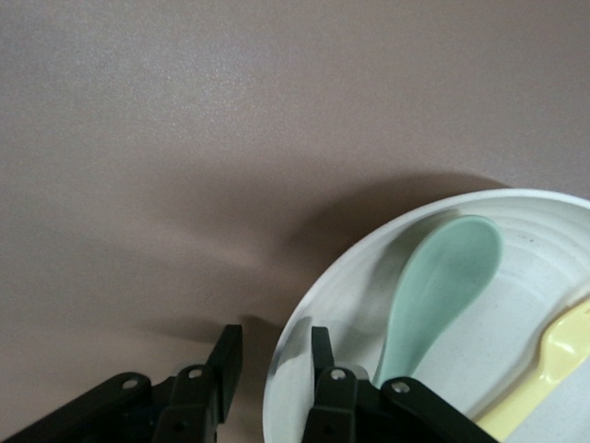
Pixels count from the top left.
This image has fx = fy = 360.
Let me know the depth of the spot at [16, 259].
approx. 15.6cm
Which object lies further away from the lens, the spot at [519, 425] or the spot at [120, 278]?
the spot at [519, 425]
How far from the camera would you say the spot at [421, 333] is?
approx. 16.0cm
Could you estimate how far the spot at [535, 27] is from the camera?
approx. 15.1cm
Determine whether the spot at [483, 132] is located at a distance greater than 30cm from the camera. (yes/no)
no
